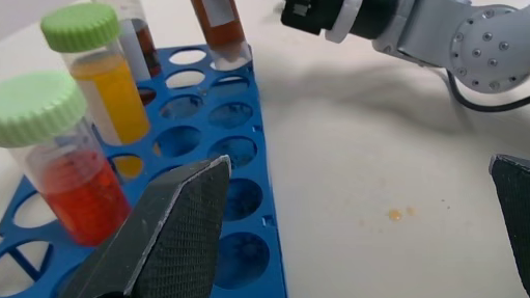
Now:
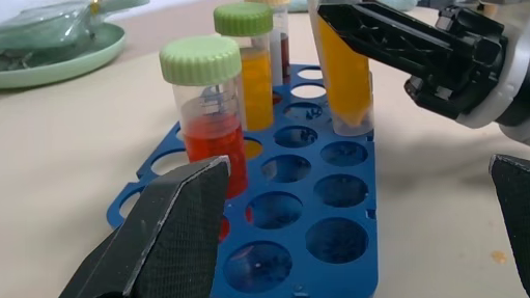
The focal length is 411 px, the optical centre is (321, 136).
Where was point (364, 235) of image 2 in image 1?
[264, 246]
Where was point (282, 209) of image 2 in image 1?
hidden
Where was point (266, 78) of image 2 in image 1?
[127, 85]
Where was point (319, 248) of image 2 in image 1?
[224, 271]
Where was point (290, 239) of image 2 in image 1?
hidden
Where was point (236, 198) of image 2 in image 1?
hidden
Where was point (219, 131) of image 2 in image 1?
[82, 177]
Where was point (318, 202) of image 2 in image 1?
hidden
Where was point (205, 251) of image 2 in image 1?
on the gripper
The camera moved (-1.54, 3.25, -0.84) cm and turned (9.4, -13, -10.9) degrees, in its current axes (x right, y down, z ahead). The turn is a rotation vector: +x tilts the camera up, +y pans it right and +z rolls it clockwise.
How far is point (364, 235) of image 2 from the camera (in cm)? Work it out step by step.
Match in image 1: (264, 246)
Lens distortion: small
Corrected for the turn = (264, 246) rotated by (-9.4, 13, 10.9) degrees = (329, 316)
Disparity in y = 316 - 235 = 81 px
Pixels from centre = 316 - 136 = 180 px
Depth = (focal length * move down - pixels from centre * move ahead) / disparity = (411 * 3.25 - 180 * (-0.84)) / 81 = (1335.75 - (-151.2)) / 81 = 1486.95 / 81 = 18.4 cm
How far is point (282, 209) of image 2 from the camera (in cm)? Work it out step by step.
Match in image 1: hidden, so can't triangulate
Estimated depth: about 20.8 cm
